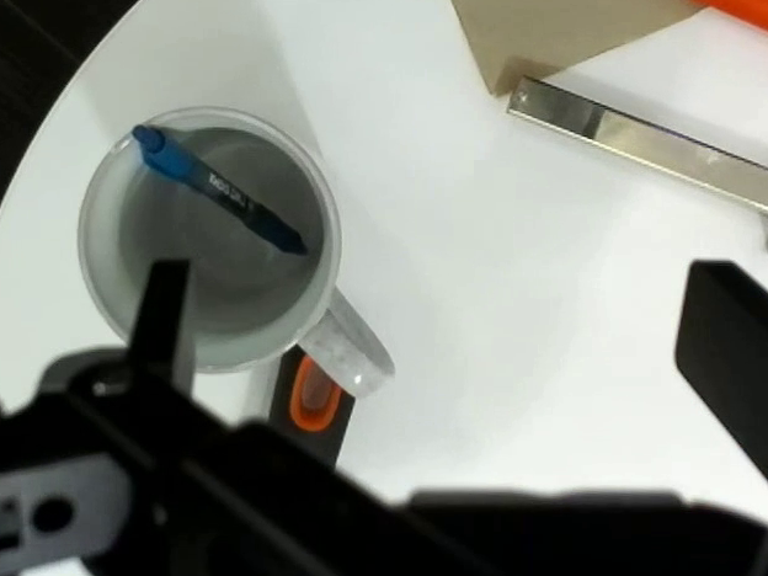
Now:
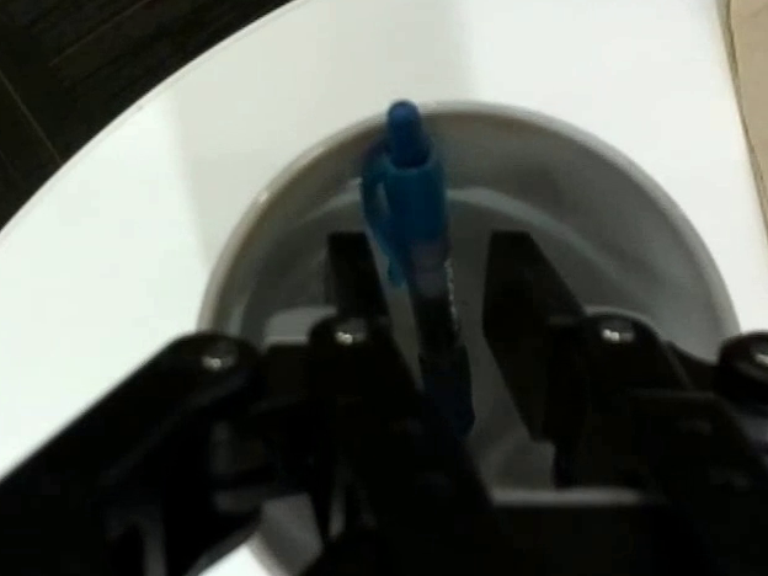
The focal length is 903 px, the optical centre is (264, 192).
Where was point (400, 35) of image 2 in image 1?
[216, 3]
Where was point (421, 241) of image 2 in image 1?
[185, 177]
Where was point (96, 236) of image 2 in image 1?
[65, 181]
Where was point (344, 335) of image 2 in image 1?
on the gripper
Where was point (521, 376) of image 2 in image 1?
on the gripper
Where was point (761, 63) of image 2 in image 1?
out of view
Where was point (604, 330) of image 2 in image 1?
on the gripper
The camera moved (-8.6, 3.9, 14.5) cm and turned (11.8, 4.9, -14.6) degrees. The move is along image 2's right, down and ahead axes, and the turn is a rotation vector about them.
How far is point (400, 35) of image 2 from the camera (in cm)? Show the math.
In image 1: (216, 3)
Lens distortion: small
With the camera's turn undone = (216, 3) rotated by (-11.8, -4.9, 14.6) degrees = (166, 174)
Shift in x = 166 - 400 = -234 px
Pixels from centre = 166 - 264 = -98 px
Depth = (focal length × move right - pixels from centre × move ahead) / shift = (903 × (-8.6) - (-98) × 14.5) / (-234) = (-7765.8 - (-1421)) / (-234) = -6344.8 / (-234) = 27.1 cm
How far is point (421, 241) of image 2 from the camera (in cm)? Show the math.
In image 1: (185, 177)
Lens distortion: small
With the camera's turn undone = (185, 177) rotated by (-11.8, -4.9, 14.6) degrees = (88, 334)
Shift in x = 88 - 421 = -333 px
Pixels from centre = 88 - 264 = -176 px
Depth = (focal length × move right - pixels from centre × move ahead) / shift = (903 × (-8.6) - (-176) × 14.5) / (-333) = (-7765.8 - (-2552)) / (-333) = -5213.8 / (-333) = 15.7 cm
